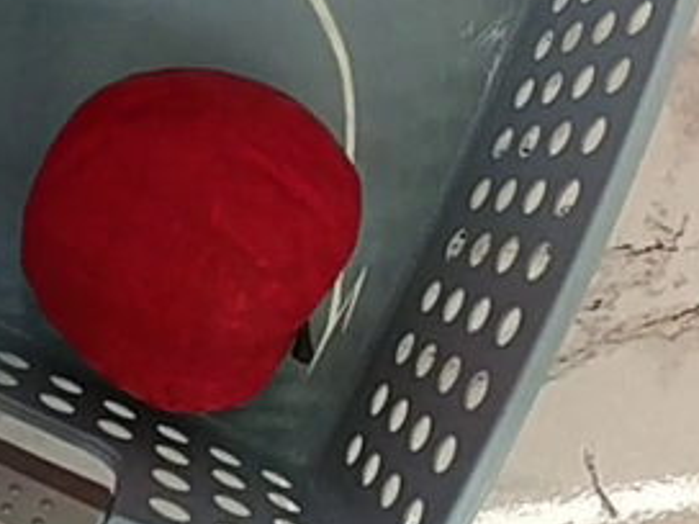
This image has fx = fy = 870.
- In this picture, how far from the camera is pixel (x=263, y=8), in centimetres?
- Approximately 23 cm.
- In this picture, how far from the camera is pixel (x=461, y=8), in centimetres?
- Approximately 24 cm.
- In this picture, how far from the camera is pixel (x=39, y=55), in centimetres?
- Approximately 22 cm.
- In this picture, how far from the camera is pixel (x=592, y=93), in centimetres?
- Approximately 19 cm.
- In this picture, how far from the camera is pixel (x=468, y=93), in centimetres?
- Approximately 24 cm.
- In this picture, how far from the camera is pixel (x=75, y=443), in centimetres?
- Approximately 17 cm.
